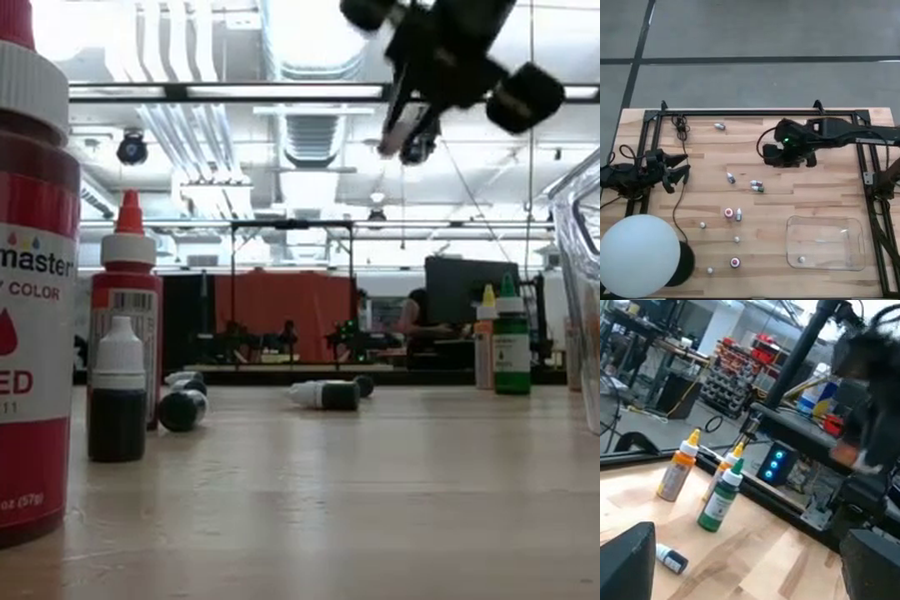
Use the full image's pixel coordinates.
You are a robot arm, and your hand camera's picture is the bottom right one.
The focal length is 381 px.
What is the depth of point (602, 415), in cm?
280.3
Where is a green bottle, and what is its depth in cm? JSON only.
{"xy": [717, 499], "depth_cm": 57.3}
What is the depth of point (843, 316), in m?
0.921
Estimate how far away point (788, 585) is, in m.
0.559
